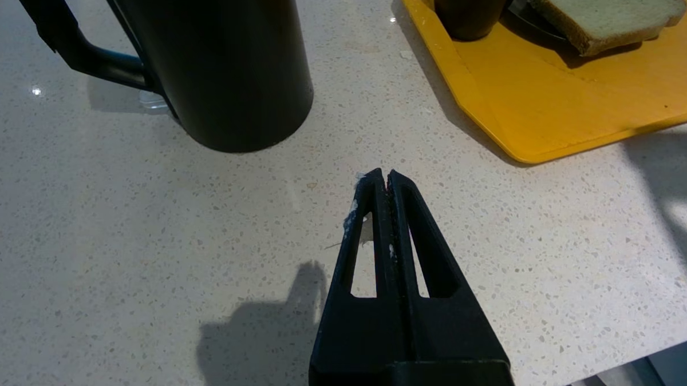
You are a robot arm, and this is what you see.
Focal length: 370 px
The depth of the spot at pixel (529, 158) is 0.328 m.
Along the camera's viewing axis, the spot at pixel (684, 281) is 0.288 m out.
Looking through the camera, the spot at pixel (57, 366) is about 0.266 m away.
